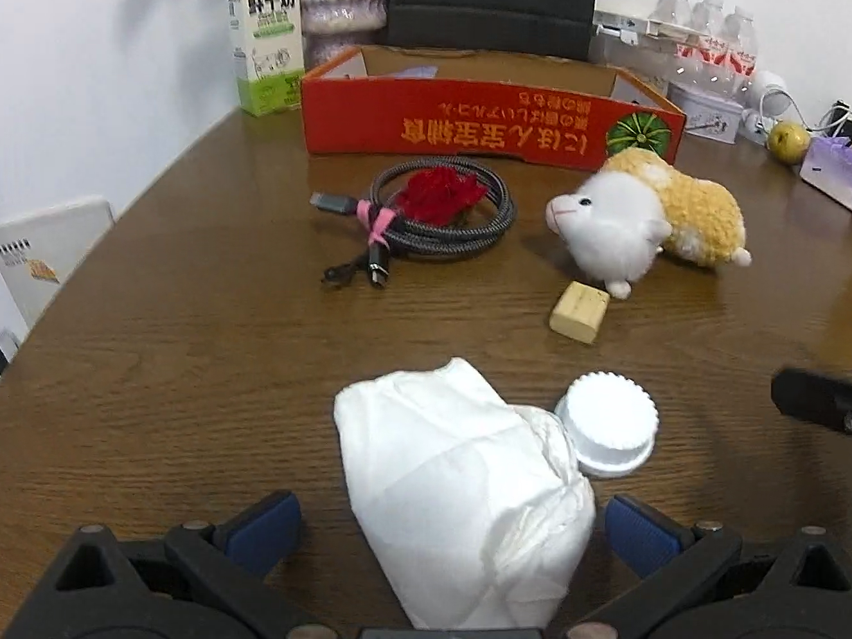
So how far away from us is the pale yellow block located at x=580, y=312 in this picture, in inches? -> 8.4
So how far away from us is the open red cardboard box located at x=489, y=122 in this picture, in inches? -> 13.5
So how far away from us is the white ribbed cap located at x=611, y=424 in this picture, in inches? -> 6.5
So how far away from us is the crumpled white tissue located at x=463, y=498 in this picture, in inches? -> 5.2
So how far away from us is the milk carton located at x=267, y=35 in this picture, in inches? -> 16.2
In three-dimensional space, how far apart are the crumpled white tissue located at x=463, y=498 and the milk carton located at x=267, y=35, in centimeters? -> 55.4
